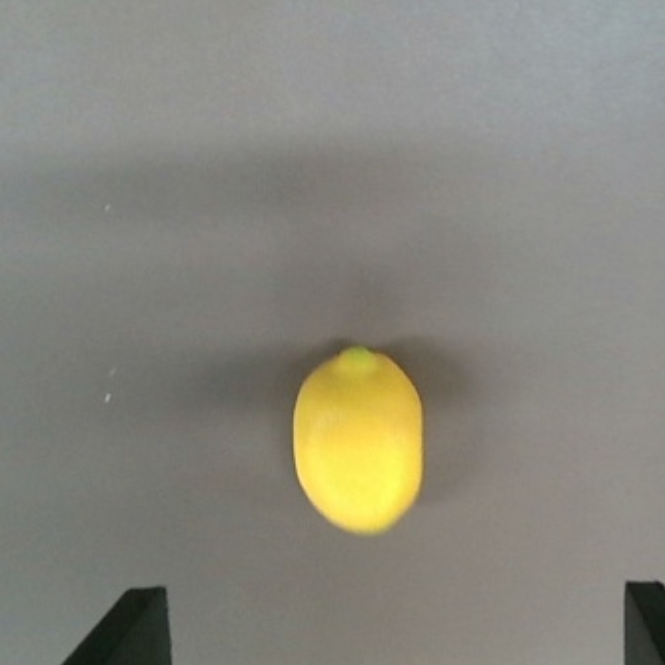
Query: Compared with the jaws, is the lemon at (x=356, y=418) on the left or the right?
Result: left
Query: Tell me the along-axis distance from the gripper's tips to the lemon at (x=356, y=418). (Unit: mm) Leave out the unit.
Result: 174
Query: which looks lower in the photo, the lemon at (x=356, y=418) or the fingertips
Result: the fingertips
